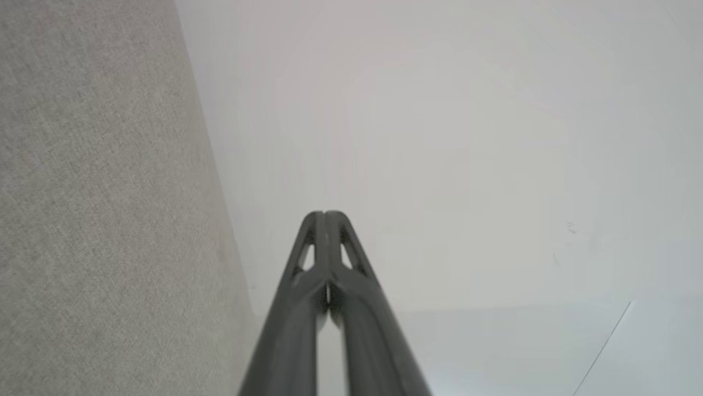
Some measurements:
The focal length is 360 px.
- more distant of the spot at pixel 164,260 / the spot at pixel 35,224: The spot at pixel 164,260.
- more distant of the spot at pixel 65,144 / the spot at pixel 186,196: The spot at pixel 186,196.
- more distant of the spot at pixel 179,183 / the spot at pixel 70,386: The spot at pixel 179,183.
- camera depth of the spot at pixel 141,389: 24.1 centimeters.
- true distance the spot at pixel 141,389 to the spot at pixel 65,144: 16.9 centimeters.
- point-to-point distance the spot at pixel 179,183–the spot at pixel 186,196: 1.9 centimeters.
